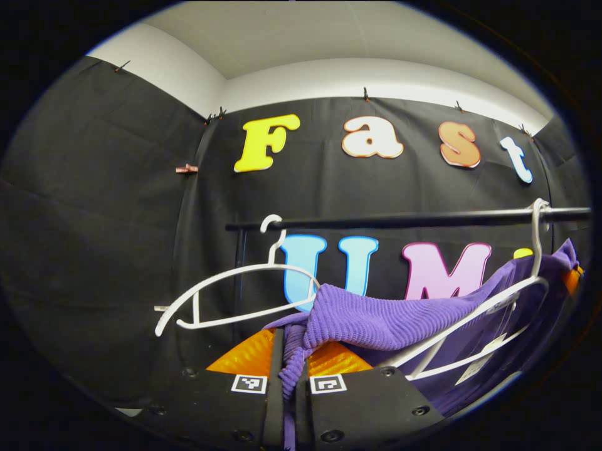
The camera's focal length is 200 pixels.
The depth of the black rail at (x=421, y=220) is 7 inches.
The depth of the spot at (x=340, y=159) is 28 inches.
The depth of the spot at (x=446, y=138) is 24 inches.
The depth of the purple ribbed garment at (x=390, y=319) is 4 inches.
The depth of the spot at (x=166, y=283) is 26 inches.
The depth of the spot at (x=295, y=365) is 3 inches.
